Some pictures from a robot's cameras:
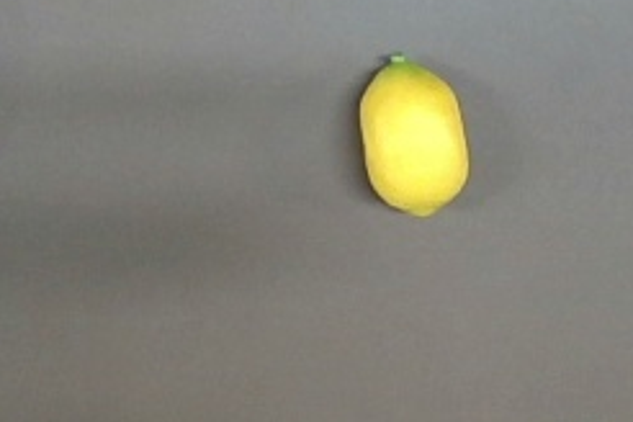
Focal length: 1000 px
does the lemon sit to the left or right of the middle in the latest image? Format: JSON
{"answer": "right"}

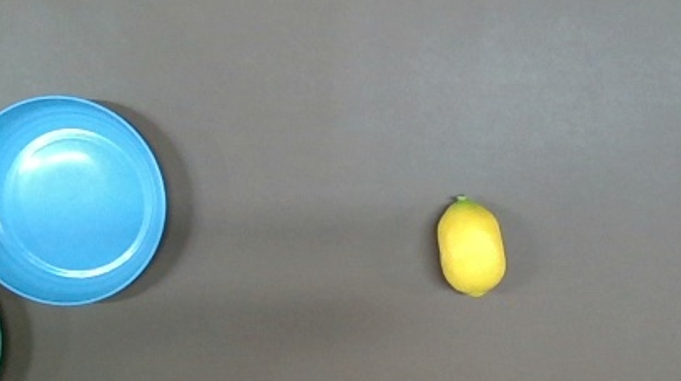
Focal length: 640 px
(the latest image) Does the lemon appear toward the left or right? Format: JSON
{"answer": "right"}

